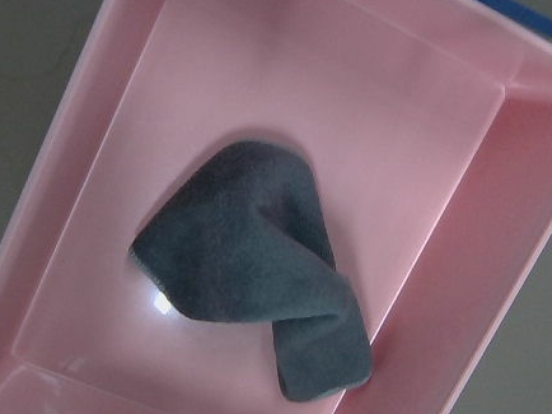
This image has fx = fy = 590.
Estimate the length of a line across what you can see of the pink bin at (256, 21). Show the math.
Real size ≈ 24.8 cm
Edge pixels: (40, 154), (486, 345)
Size in pixels = √((486 − 40)² + (345 − 154)²) = 485 px
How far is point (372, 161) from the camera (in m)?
0.393
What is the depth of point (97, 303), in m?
0.392
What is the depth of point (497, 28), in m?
0.288
